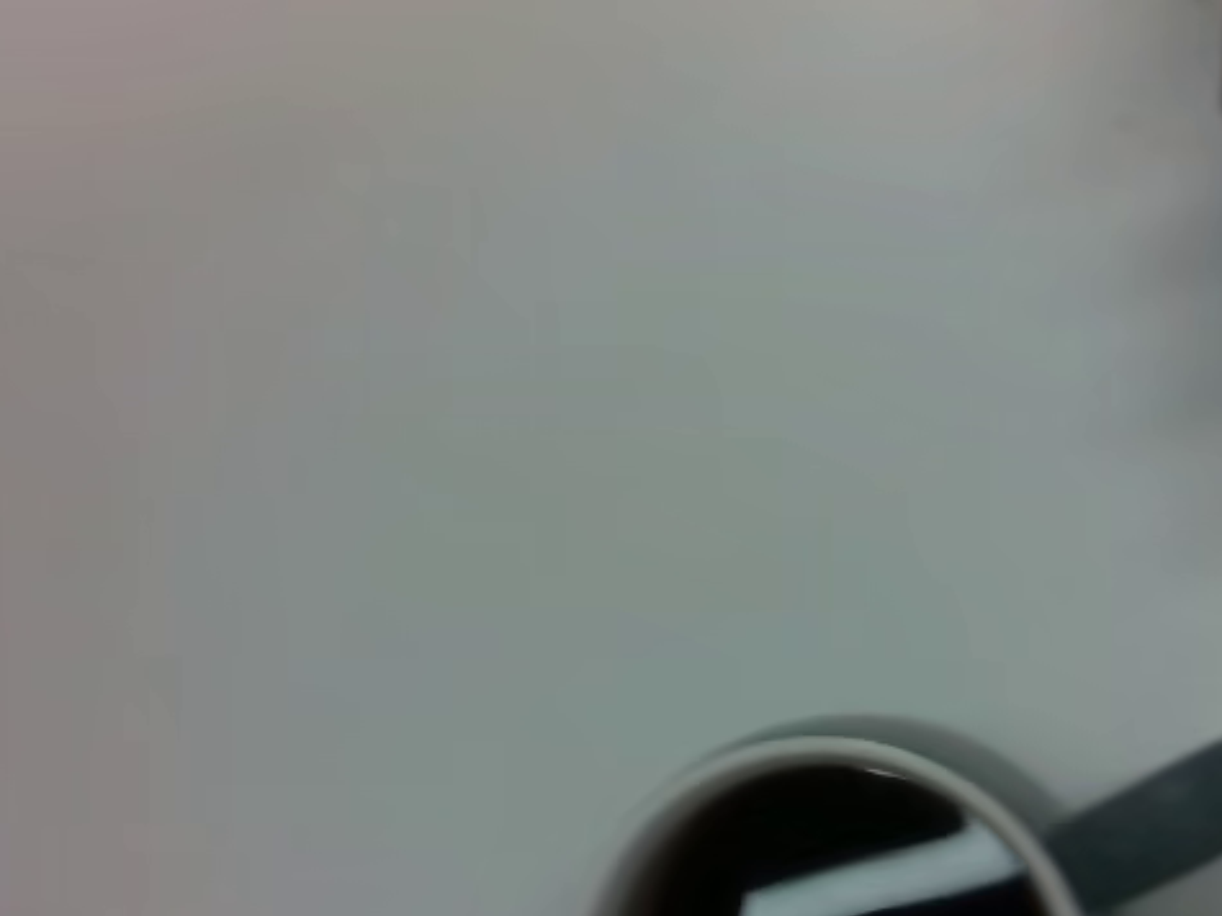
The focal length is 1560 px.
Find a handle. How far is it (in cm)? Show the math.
Location: (1169, 824)
Edges: (1150, 778), (1198, 867)
Size in pixels = √((1198 − 1150)² + (867 − 778)²) = 101 px
Real size ≈ 1.5 cm
Depth = focal length × real size ÷ size in pixels = 1560 × 1.5 ÷ 101 = 23.2 cm
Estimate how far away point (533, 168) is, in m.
0.358
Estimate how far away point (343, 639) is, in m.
0.357
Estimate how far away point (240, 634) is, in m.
0.365
